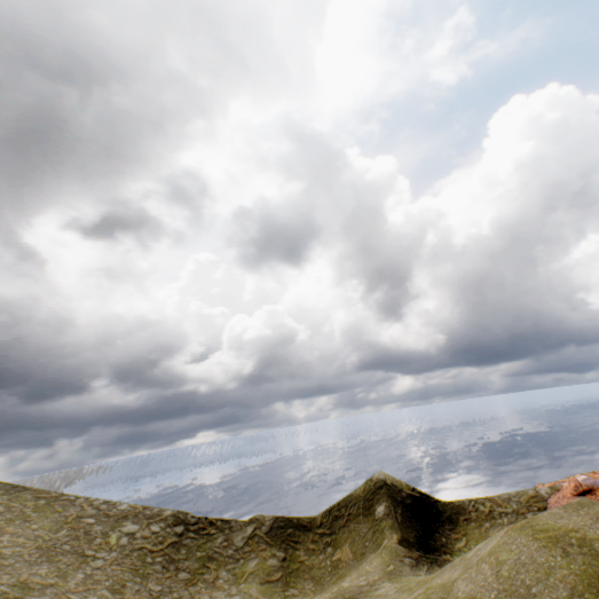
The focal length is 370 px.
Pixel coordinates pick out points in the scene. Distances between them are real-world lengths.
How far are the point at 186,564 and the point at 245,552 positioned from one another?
3931 mm

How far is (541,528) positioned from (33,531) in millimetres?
29164

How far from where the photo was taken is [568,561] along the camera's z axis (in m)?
8.16

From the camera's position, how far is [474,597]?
874 centimetres

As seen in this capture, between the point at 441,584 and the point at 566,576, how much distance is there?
483 centimetres

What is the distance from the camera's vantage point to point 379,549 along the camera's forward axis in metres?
23.0

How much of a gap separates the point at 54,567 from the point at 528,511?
30827 mm

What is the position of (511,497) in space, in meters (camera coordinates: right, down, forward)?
(16.78, 15.70, 27.29)

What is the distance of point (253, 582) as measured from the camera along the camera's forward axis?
75.3ft

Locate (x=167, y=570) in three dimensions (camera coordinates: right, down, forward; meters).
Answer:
(-8.30, 17.55, 23.65)

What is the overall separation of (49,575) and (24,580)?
4.70 ft

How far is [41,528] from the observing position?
82.1ft

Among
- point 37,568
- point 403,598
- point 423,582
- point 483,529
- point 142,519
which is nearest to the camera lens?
point 403,598

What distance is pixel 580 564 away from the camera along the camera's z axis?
7991mm

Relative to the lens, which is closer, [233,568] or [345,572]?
[345,572]

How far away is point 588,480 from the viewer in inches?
968

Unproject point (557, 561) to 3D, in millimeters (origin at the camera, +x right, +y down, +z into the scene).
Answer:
(6278, 6390, 8291)

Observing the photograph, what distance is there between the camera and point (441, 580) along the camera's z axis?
39.4 feet

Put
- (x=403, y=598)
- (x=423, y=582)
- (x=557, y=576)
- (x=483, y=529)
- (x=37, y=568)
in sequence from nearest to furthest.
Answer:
(x=557, y=576) → (x=403, y=598) → (x=423, y=582) → (x=37, y=568) → (x=483, y=529)

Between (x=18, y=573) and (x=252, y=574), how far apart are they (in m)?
12.7

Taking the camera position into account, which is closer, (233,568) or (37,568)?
(37,568)

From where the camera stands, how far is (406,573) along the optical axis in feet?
62.6

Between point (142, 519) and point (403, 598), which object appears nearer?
point (403, 598)
